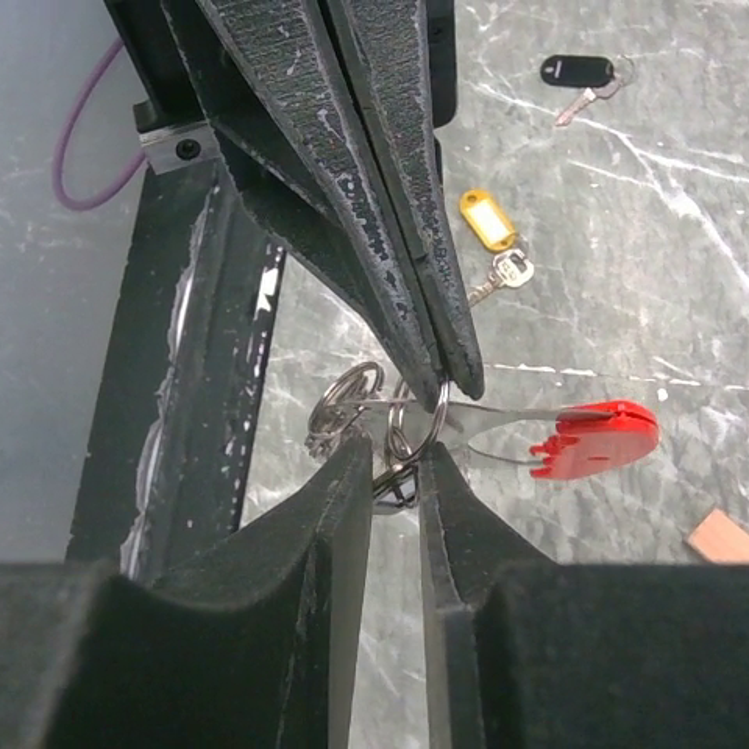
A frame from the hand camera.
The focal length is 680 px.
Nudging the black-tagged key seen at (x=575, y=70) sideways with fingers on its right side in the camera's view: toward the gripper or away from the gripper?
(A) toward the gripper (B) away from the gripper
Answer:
A
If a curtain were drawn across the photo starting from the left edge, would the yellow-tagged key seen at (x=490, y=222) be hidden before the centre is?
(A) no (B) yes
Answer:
A
